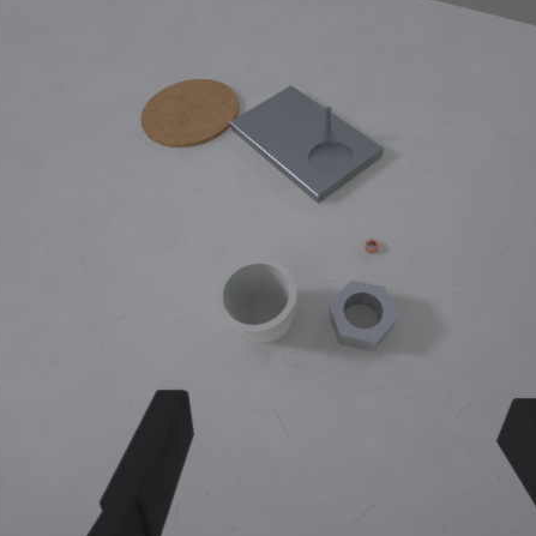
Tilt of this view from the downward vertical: 30°
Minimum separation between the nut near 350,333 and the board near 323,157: 85 mm
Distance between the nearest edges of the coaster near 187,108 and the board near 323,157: 5 mm
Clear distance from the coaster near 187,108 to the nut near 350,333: 205 mm
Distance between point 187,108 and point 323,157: 158 mm
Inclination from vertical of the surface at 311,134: 90°
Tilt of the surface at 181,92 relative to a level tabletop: 0°
